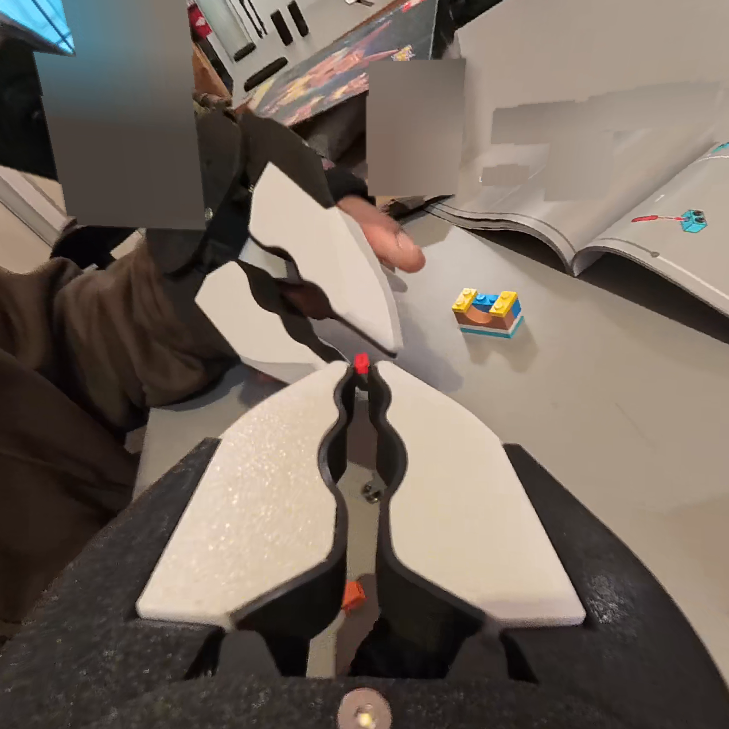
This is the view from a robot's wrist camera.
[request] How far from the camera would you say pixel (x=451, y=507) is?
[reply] ~7.9 centimeters
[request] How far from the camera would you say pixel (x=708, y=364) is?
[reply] ~19.5 centimeters
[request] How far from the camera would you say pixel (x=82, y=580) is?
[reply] ~6.5 centimeters
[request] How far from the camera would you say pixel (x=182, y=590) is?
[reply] ~6.4 centimeters
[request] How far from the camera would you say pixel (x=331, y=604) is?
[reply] ~7.3 centimeters
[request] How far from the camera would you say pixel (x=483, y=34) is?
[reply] ~61.1 centimeters
